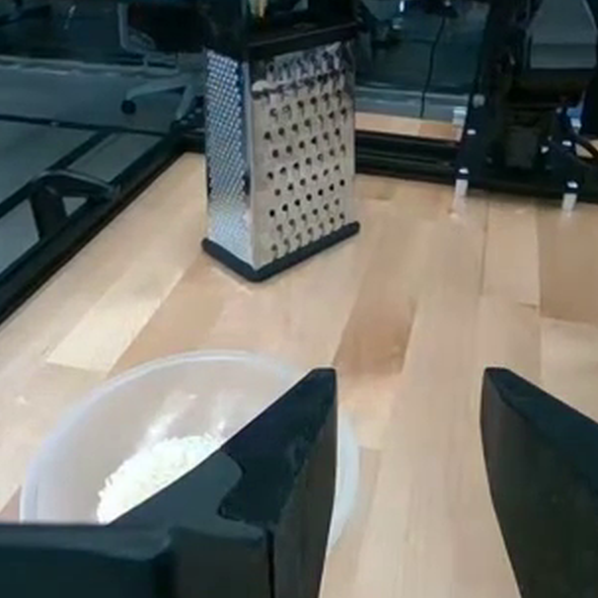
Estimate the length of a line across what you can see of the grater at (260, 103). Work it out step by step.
Physical span ≈ 11.9 cm
Edges: (206, 103), (354, 103)
Span in the image = 354 - 206 = 148 px
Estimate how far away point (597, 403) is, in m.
0.413
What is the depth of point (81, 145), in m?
2.776
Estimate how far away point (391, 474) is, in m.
0.362
